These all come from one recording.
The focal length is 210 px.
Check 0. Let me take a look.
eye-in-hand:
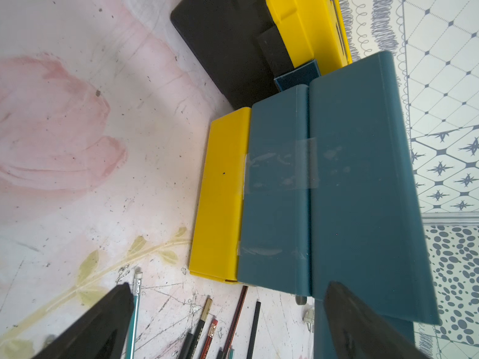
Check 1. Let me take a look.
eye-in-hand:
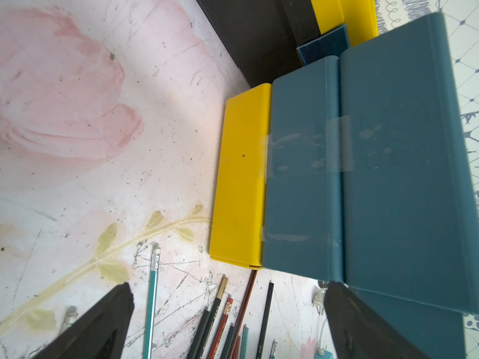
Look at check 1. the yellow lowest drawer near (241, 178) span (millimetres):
202
